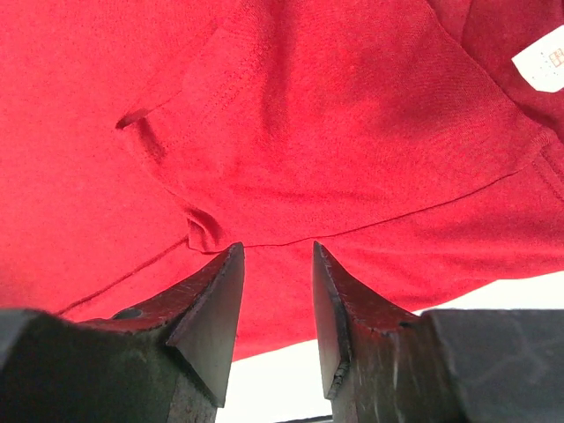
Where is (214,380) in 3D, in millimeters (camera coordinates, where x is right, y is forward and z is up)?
(-21, 95, -47)

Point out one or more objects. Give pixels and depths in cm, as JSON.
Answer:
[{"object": "shirt", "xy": [336, 132], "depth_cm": 19.2}]

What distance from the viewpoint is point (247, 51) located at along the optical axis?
0.156 m

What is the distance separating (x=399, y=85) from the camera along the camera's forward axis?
0.173m

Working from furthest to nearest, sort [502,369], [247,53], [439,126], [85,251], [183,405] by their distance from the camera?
[85,251], [439,126], [247,53], [183,405], [502,369]

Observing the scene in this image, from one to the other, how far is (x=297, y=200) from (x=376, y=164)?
5.3 centimetres

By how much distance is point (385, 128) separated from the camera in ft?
0.609

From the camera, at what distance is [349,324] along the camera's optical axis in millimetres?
69

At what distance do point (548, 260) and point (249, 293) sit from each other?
0.199 m

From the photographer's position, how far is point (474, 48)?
0.529ft

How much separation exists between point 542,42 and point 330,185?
0.398 feet

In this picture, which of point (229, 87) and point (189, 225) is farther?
point (189, 225)

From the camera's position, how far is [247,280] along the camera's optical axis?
0.262m

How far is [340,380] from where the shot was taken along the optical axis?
0.220 ft

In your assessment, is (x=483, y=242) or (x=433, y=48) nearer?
(x=433, y=48)

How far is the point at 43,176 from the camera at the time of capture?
0.247m

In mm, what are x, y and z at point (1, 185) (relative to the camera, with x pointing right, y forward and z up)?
(-217, 257, 18)

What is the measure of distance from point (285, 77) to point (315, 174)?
0.191ft
